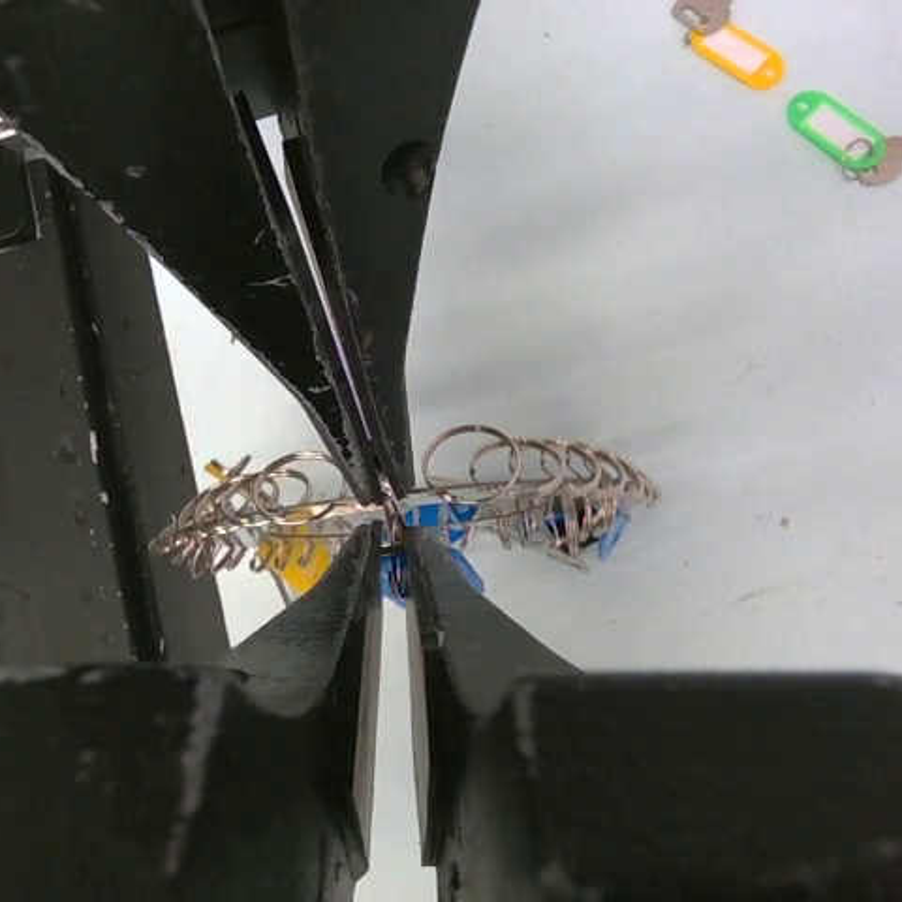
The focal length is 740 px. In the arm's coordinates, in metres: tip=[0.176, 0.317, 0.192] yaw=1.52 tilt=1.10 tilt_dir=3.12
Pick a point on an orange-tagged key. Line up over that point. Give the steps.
Orange-tagged key: pixel (731, 47)
Going straight down, the gripper lands at: (421, 578)
Offset right in the picture ≈ 0.153 m
Offset up in the picture ≈ 0.251 m
Picture right, in the arm's axes = (cos(yaw), sin(yaw)) = (cos(1.52), sin(1.52)) = (0.051, 0.999)
Picture up, in the arm's axes = (-sin(yaw), cos(yaw)) = (-0.999, 0.051)
Move = offset right × picture right + offset up × picture up = 0.153 × (0.051, 0.999) + 0.251 × (-0.999, 0.051) = (-0.243, 0.166) m
Goal = tip + move = (0.176, 0.317) + (-0.243, 0.166) = (-0.067, 0.483) m
Length of the move = √((-0.243)² + 0.166²) = 0.294 m
Lined up already (within 0.02 m)? 0.294 ≥ 0.02, so no
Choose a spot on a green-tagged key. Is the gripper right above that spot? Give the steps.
Green-tagged key: pixel (848, 139)
Going straight down, the gripper lands at: (421, 578)
Offset right in the picture ≈ 0.203 m
Offset up in the picture ≈ 0.201 m
Picture right, in the arm's axes = (cos(yaw), sin(yaw)) = (cos(1.52), sin(1.52)) = (0.051, 0.999)
Picture up, in the arm's axes = (-sin(yaw), cos(yaw)) = (-0.999, 0.051)
Move = offset right × picture right + offset up × picture up = 0.203 × (0.051, 0.999) + 0.201 × (-0.999, 0.051) = (-0.190, 0.213) m
Goal = tip + move = (0.176, 0.317) + (-0.190, 0.213) = (-0.014, 0.530) m
Length of the move = √((-0.190)² + 0.213²) = 0.285 m
Lined up (within 0.02 m)? 0.285 ≥ 0.02, so no
